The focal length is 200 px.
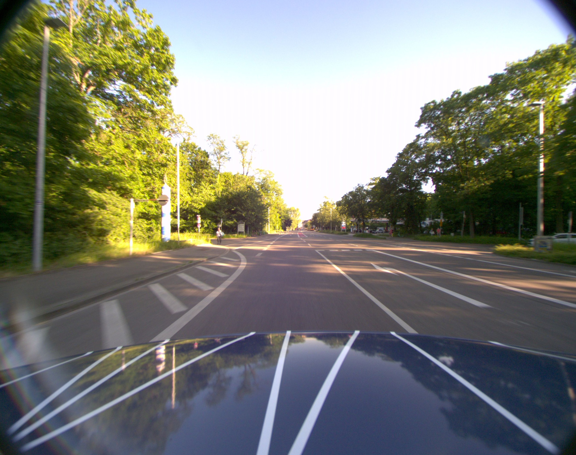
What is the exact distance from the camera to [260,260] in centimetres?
1084

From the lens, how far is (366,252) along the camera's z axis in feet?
45.1

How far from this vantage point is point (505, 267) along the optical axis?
28.8 ft

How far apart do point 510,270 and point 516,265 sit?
2441 mm

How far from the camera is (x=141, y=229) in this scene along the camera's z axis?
15.6 metres

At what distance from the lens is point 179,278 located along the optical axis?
7321mm

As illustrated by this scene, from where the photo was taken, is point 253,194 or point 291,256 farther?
point 253,194

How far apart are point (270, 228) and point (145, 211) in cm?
5212

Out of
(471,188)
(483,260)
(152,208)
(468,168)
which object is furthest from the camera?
(468,168)

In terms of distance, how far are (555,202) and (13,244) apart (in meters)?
43.9

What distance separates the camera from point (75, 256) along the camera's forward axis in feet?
30.7

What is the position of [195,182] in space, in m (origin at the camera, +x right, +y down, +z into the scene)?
(-20.40, -10.21, 44.06)

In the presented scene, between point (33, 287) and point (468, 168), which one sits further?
point (468, 168)

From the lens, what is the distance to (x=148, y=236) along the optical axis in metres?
17.0

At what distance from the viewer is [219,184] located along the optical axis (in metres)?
44.2

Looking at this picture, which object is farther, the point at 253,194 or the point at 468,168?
the point at 253,194

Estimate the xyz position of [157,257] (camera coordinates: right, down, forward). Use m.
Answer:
(-7.27, 1.53, 11.18)

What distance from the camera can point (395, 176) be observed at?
34695mm

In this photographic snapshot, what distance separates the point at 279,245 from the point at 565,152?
55.9ft

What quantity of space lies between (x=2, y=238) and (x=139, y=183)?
316 inches

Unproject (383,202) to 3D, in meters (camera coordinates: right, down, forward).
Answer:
(17.14, -4.91, 36.56)

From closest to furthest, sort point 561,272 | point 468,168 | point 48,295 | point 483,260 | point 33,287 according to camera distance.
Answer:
point 48,295 → point 33,287 → point 561,272 → point 483,260 → point 468,168

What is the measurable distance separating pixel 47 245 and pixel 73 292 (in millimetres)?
6468
